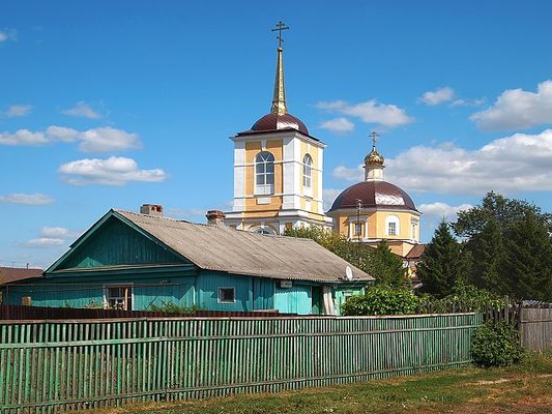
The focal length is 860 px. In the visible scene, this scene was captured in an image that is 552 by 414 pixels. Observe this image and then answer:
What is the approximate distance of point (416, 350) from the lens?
20100 mm

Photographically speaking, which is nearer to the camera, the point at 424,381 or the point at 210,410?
the point at 210,410

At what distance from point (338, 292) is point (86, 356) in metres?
21.7

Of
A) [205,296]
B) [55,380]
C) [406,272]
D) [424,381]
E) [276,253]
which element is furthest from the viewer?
[406,272]

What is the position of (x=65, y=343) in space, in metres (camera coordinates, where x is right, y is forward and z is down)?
(-3.15, 12.91, 2.04)

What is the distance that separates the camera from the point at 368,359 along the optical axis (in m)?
18.5

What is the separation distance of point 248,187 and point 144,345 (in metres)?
62.2

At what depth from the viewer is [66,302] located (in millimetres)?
30581

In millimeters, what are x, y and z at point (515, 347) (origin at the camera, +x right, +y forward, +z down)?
(6103, 21862, 3580)

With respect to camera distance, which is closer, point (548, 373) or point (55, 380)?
point (55, 380)

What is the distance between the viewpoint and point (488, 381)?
61.1 ft

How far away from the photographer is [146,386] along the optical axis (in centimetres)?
1408

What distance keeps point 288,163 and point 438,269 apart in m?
15.6

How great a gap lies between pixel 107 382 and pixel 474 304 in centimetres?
1221

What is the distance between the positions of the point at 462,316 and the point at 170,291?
10.5 metres

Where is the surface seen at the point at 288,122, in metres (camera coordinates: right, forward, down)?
(1.10, 76.18, -7.48)

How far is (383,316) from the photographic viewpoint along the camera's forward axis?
1917 centimetres

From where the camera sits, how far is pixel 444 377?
19.4 metres

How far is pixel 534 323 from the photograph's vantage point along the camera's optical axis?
2382cm

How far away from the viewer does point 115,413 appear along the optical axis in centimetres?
1306

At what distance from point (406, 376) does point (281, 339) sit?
14.8 ft

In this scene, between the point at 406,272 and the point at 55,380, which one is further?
the point at 406,272

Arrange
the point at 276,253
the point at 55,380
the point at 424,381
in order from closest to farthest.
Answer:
the point at 55,380 → the point at 424,381 → the point at 276,253
